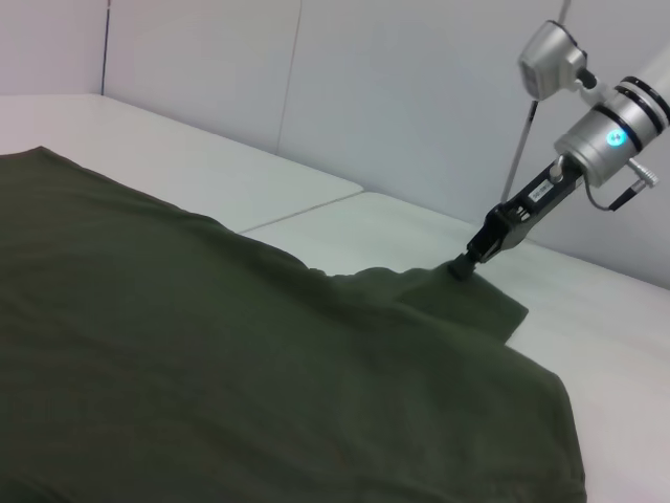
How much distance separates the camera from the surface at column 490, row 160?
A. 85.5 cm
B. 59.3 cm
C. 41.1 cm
A. 85.5 cm
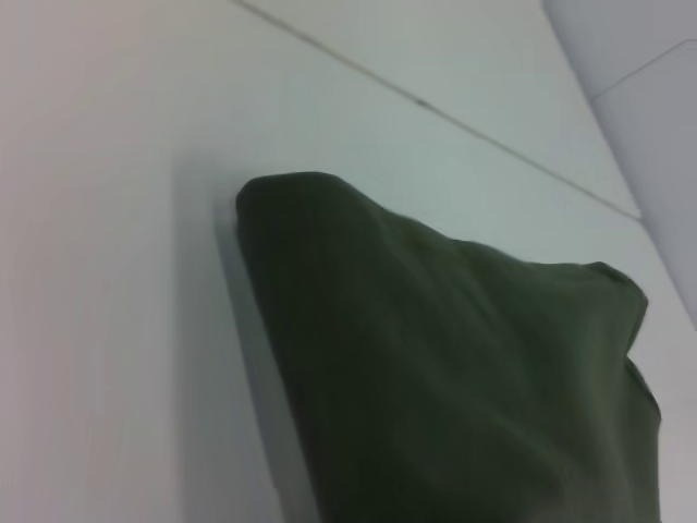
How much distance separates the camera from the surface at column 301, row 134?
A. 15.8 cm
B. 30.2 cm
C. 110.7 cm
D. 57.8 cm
B. 30.2 cm
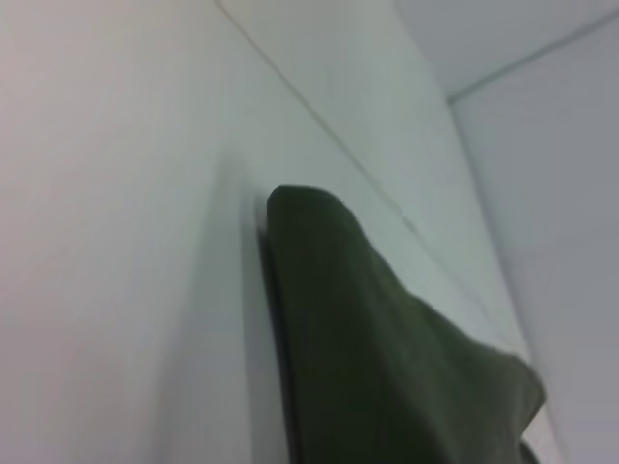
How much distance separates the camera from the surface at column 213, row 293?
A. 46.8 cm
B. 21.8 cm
B. 21.8 cm
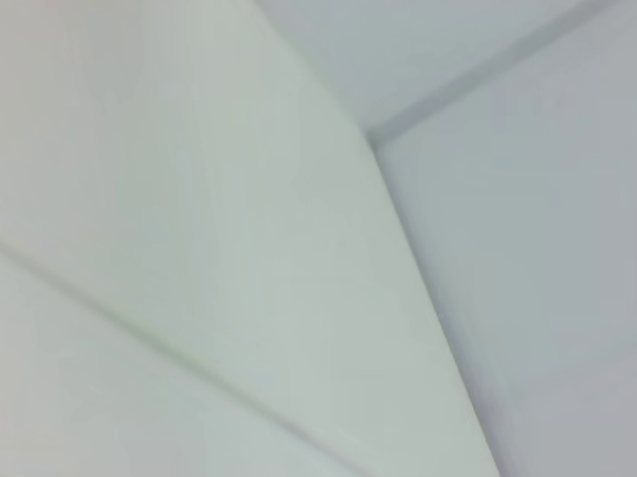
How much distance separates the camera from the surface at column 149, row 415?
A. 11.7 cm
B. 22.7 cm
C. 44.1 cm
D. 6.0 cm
C. 44.1 cm
